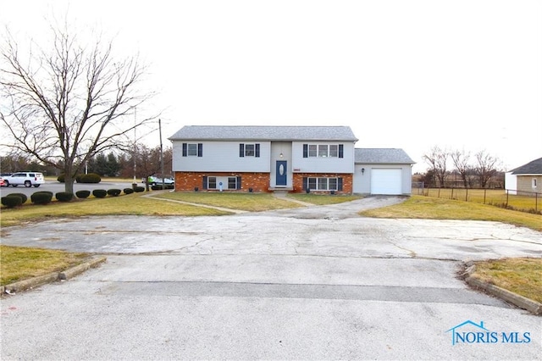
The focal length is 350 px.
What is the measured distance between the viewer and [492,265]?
7301mm

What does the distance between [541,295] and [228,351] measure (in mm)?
4753

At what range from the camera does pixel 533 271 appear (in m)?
6.70

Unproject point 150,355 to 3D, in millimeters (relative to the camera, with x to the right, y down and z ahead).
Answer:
(-1171, 1696, 3430)

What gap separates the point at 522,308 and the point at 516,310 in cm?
16

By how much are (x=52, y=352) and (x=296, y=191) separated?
28824 millimetres

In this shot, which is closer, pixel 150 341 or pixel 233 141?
pixel 150 341

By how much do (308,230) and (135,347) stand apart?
983 cm

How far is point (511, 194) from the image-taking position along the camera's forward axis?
41.8 meters

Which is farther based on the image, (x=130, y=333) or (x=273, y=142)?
(x=273, y=142)

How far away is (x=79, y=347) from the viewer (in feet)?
11.8

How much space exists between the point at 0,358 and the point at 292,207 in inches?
757

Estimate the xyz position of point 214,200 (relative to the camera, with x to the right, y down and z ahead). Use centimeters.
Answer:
(-393, 139, 2469)

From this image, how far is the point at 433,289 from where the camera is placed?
589 centimetres

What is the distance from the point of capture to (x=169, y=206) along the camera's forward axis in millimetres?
20422

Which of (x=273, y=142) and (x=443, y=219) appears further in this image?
(x=273, y=142)

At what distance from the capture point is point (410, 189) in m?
32.1

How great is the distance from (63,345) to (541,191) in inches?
1874

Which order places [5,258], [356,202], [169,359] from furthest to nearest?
1. [356,202]
2. [5,258]
3. [169,359]

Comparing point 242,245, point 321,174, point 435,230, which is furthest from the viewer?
point 321,174

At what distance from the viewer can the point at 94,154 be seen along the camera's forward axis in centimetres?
2616

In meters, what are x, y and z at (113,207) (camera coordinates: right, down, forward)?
(-8.63, 1.46, 19.33)

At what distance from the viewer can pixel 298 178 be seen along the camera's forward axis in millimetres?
32031
